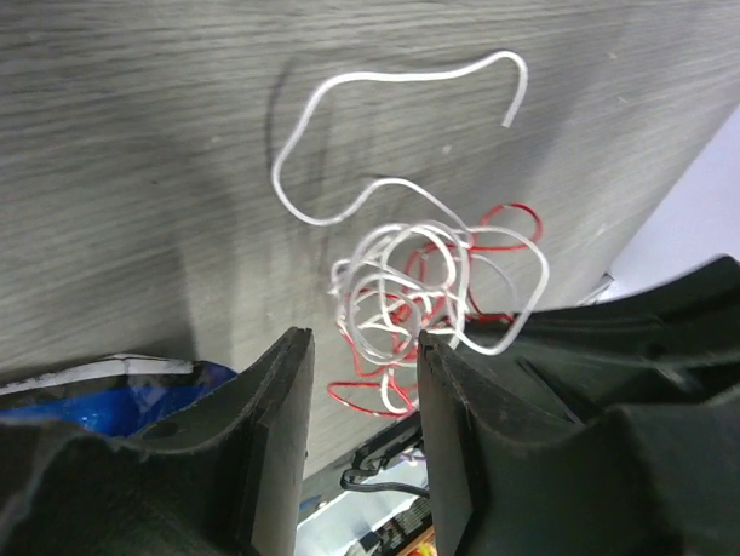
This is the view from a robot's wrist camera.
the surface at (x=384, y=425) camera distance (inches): 16.0
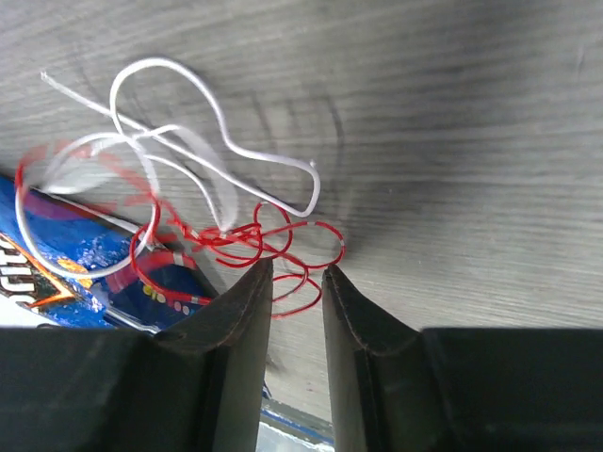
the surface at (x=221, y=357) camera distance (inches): 2.4
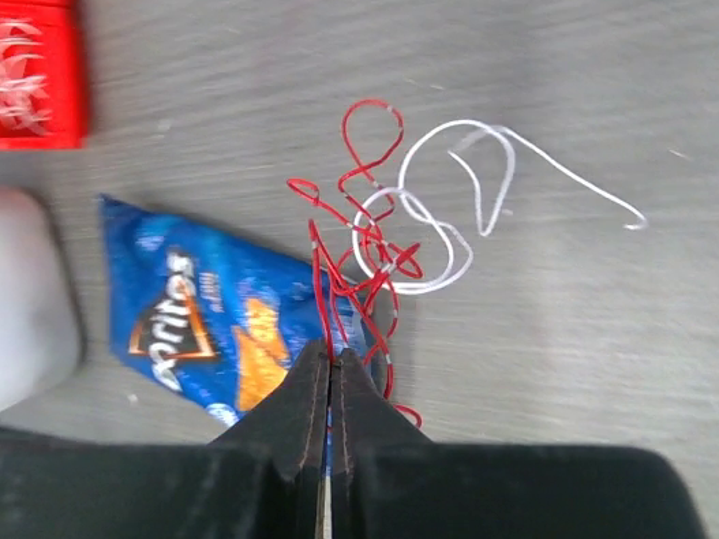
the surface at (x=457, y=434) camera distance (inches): 15.3
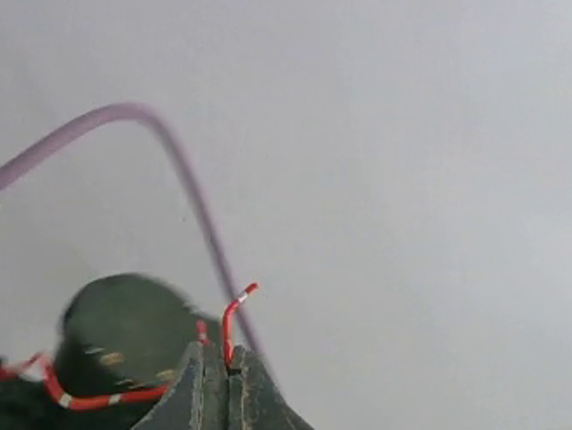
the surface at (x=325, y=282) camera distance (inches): 26.8
